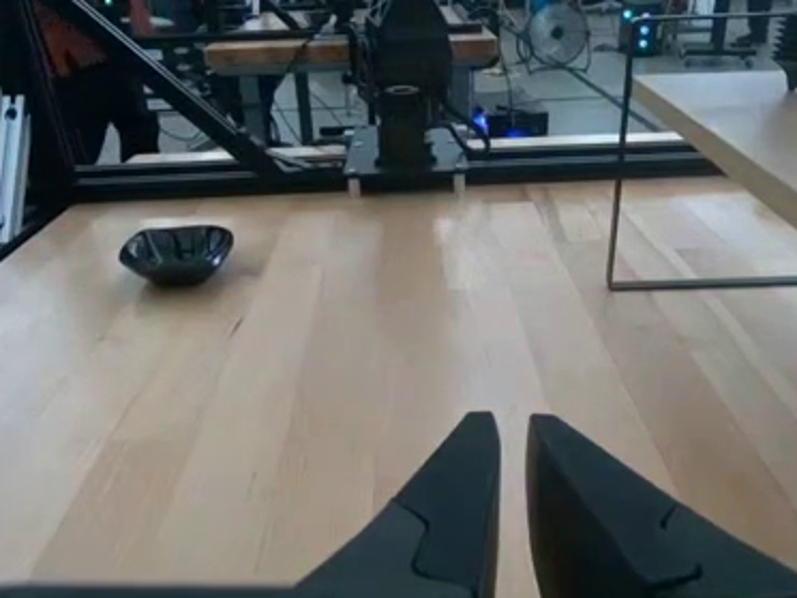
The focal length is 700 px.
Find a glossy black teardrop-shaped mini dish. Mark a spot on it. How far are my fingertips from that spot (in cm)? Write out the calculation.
Where the fingertips would meet: pixel (513, 465), depth ≈ 10.9 cm
Glossy black teardrop-shaped mini dish: pixel (174, 256), depth ≈ 56.7 cm
Forward = object depth - fingertip depth = 56.7 - 10.9 = 45.8 cm
Right of the fingertips ≈ -23.2 cm
Down from the fingertips ≈ -9.3 cm
Distance = √(forward² + right² + down²) = √(45.8² + (-23.2)² + (-9.3)²) = 52.2 cm
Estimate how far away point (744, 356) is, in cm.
44.1
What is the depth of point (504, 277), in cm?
55.1
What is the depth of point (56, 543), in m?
0.317
